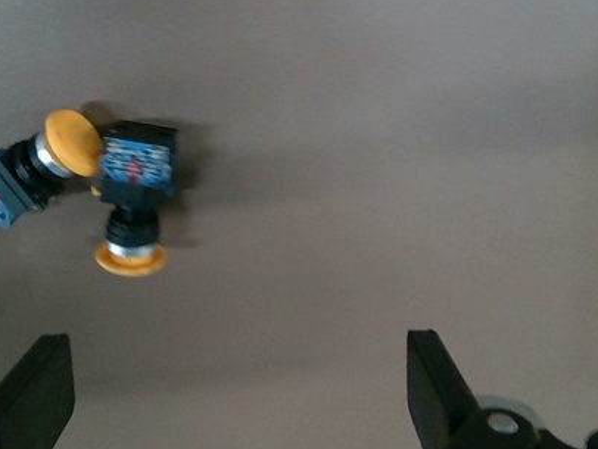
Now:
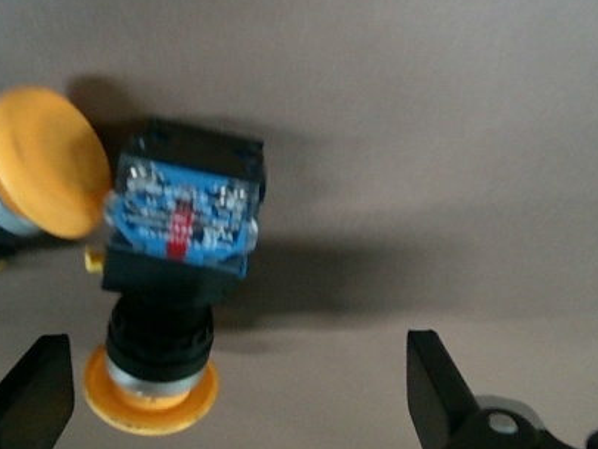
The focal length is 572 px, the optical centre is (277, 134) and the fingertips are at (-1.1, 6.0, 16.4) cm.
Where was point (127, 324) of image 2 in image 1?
[114, 220]
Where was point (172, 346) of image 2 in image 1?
[137, 229]
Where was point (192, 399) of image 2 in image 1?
[151, 258]
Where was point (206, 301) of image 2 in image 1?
[150, 205]
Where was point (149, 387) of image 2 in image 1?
[127, 250]
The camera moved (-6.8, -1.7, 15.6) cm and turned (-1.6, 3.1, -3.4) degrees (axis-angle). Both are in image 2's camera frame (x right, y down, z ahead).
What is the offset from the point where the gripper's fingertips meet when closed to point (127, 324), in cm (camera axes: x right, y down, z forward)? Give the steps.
In image 1: (114, 220)
Lens distortion: small
With the camera's turn undone = (114, 220) rotated by (1.6, -3.1, 3.4) degrees = (76, 194)
Disparity in y = 194 − 324 = -130 px
Pixels from centre = 194 − 134 = 60 px
Depth = (focal length × move down − pixels from centre × move ahead) / disparity = (572 × (-1.7) − 60 × 15.6) / (-130) = (-972.4 − 936) / (-130) = -1908.4 / (-130) = 14.7 cm
Right of the camera = (x − centre x) × depth / focal length = (127 − 277) × 14.7 / 572 = -3.9 cm
Down from the camera = (y − centre y) × depth / focal length = (324 − 134) × 14.7 / 572 = 4.9 cm
From the fingertips = (right, down, depth) − fingertips = (-3.9, 4.9, 14.7) − (-1.1, 6.0, 16.4) = (-2.8, -1.1, -1.7) cm
If I closed now, would that point be between the fingertips? maybe
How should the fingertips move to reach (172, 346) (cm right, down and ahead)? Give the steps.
In image 1: (137, 229)
Lens distortion: small
With the camera's turn undone = (137, 229) rotated by (1.6, -3.1, 3.4) degrees = (99, 205)
Disparity in y = 205 − 346 = -141 px
Pixels from centre = 205 − 134 = 71 px
Depth = (focal length × move down − pixels from centre × move ahead) / disparity = (572 × (-1.7) − 71 × 15.6) / (-141) = (-972.4 − 1107.6) / (-141) = -2080 / (-141) = 14.8 cm
Right of the camera = (x − centre x) × depth / focal length = (172 − 277) × 14.8 / 572 = -2.7 cm
Down from the camera = (y − centre y) × depth / focal length = (346 − 134) × 14.8 / 572 = 5.5 cm
From the fingertips = (right, down, depth) − fingertips = (-2.7, 5.5, 14.8) − (-1.1, 6.0, 16.4) = (-1.6, -0.5, -1.6) cm
If I closed now, would that point be between the fingertips? yes
